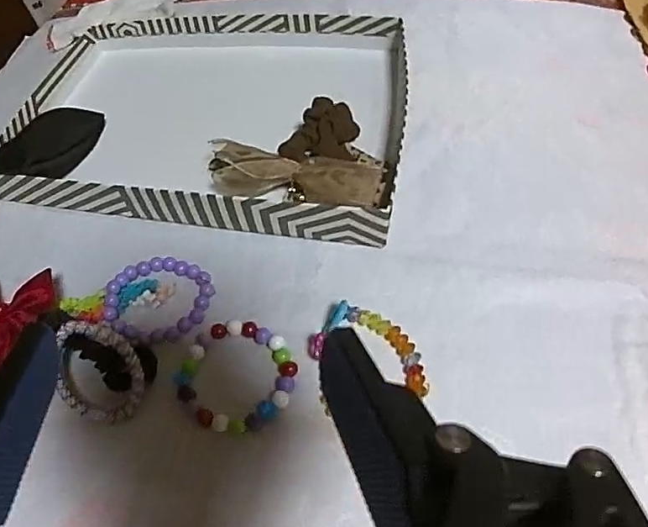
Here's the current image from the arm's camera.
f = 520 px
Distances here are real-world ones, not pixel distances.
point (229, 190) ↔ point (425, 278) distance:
152 mm
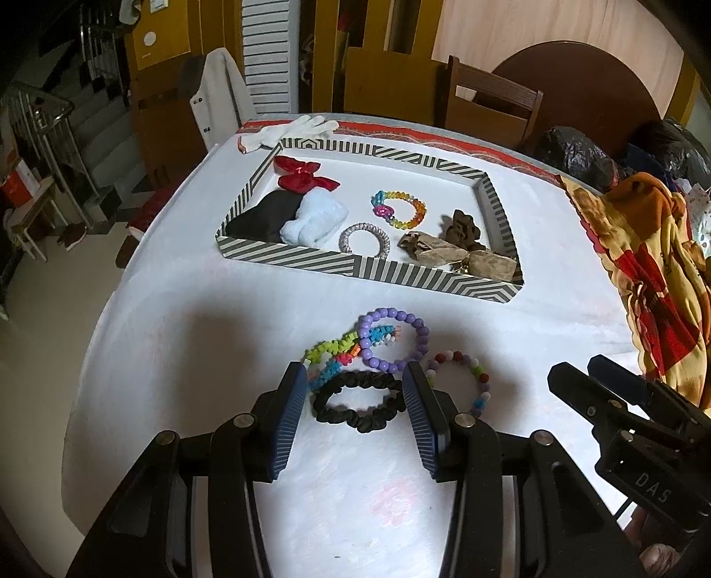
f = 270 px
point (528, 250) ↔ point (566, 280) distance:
78 mm
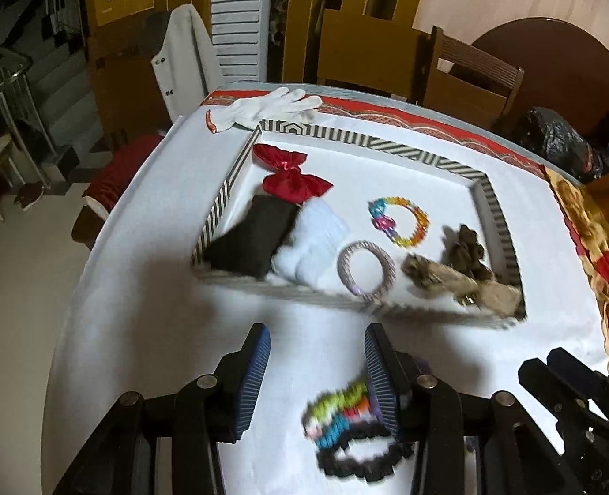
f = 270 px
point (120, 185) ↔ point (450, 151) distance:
923 mm
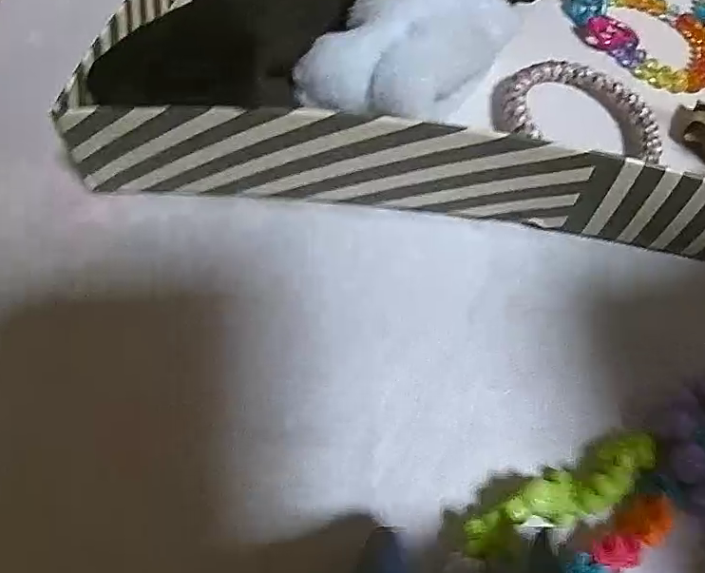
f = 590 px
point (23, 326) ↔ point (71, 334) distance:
19 mm
